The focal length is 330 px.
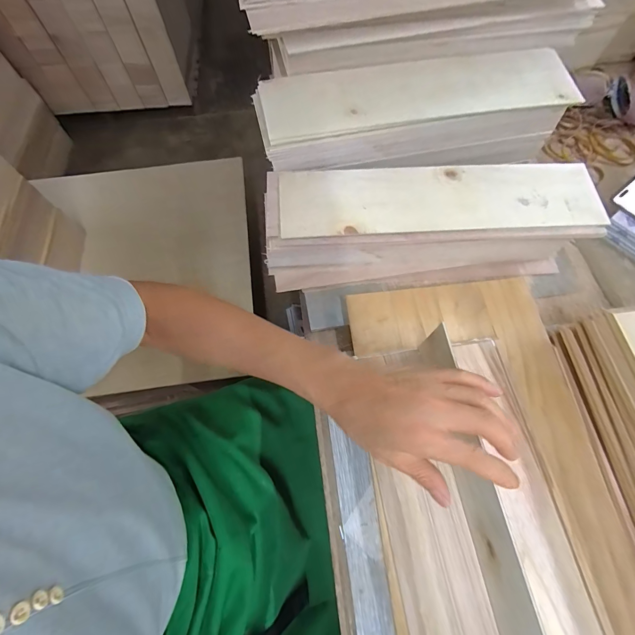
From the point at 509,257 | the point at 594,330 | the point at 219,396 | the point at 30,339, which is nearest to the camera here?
the point at 30,339

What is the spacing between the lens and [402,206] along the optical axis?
1.219ft

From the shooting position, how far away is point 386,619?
329mm

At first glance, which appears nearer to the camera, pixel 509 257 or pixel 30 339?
pixel 30 339

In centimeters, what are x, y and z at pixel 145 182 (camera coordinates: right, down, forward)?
(-44.7, -35.1, 85.8)

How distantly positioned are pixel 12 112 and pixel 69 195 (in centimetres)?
79.0

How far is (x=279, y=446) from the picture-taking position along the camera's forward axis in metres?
0.549

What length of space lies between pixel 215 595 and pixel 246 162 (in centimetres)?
173.8

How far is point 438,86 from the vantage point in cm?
39.8

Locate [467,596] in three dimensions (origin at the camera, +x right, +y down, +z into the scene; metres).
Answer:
(0.147, 0.273, 0.323)

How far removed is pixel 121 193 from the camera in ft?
2.812

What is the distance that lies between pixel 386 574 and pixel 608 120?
2.566ft

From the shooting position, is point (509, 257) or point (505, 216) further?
point (509, 257)

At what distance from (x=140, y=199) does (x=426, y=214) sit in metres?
0.781

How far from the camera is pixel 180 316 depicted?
12.62 inches

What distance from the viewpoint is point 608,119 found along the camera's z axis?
57.5 cm

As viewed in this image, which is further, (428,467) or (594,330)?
(594,330)

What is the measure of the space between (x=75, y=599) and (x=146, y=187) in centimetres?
88.5

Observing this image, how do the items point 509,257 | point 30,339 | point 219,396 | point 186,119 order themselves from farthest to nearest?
point 186,119
point 219,396
point 509,257
point 30,339

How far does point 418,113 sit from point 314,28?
0.141 meters

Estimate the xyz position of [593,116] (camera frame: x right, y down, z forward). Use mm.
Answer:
(483, -352, 577)

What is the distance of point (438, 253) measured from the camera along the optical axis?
0.416 metres

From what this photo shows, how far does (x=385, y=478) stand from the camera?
0.360 m
